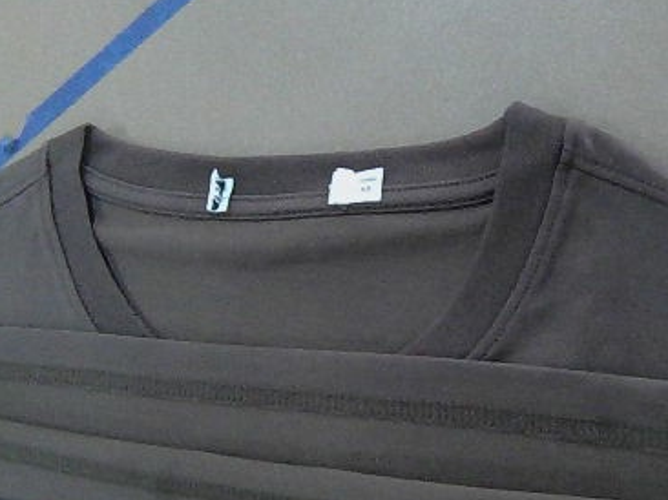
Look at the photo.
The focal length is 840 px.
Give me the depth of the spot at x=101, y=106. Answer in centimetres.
34.4 cm.
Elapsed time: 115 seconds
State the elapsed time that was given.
The elapsed time is 115 seconds.
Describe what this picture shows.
A dark shirt with two small white tags inside its neckline lies on a grayish surface with a strip of blue tape.
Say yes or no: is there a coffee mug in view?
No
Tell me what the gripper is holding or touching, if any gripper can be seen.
No gripper is visible
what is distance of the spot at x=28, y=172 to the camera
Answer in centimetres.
35.2 cm.
